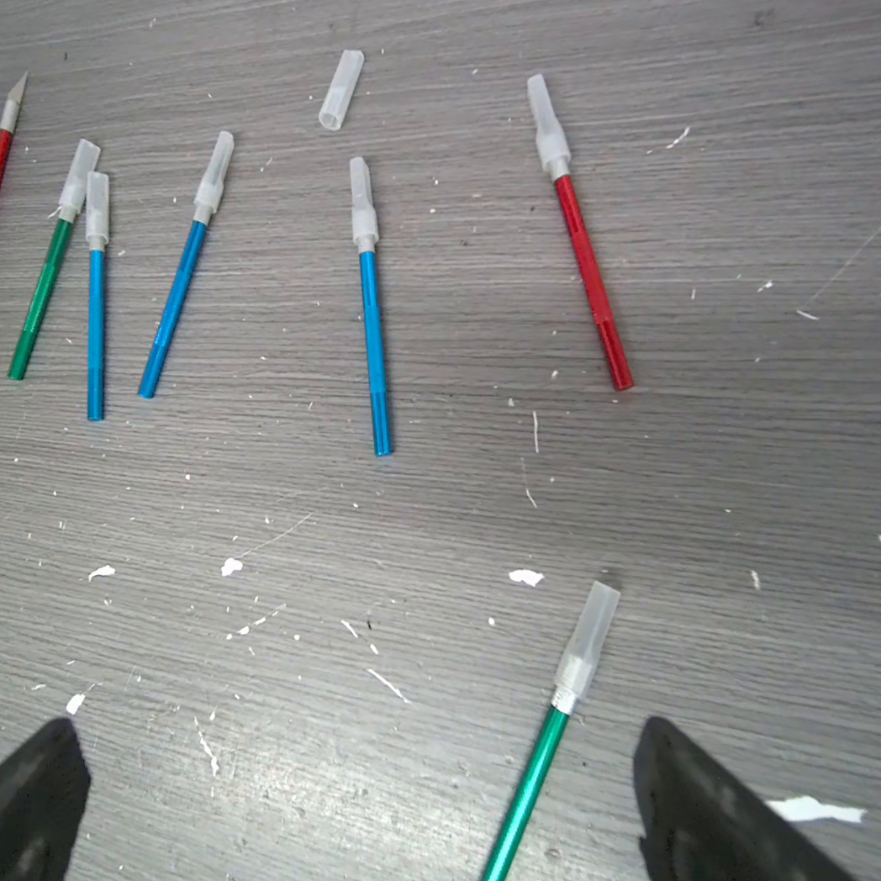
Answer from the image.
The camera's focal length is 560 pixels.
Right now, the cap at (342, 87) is 30.1 cm from the gripper tips.
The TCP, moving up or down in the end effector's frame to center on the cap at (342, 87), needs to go 10.3 cm up.
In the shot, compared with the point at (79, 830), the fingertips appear higher.
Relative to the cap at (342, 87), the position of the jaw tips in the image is lower.
